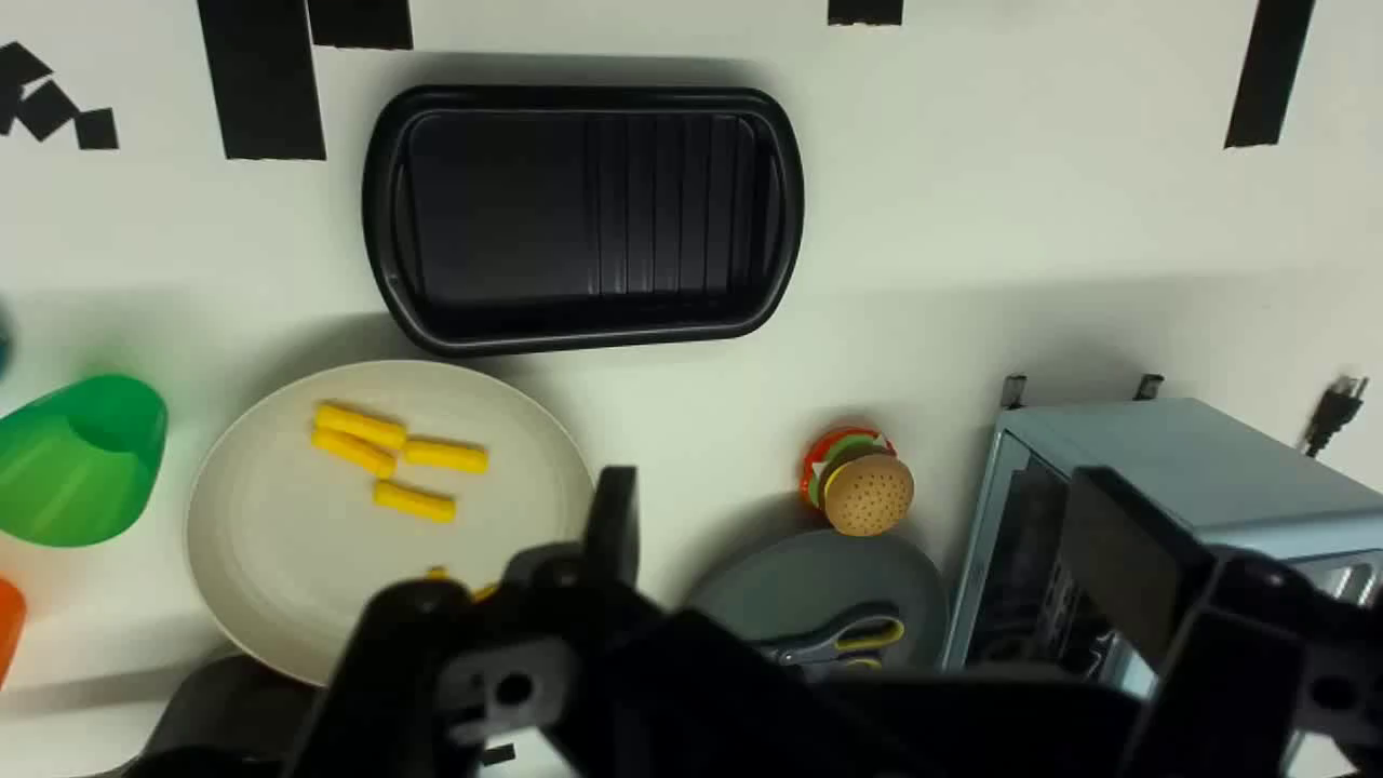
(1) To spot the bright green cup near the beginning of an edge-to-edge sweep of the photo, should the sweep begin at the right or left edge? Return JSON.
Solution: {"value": "left"}
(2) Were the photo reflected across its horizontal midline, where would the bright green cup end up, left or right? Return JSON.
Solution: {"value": "left"}
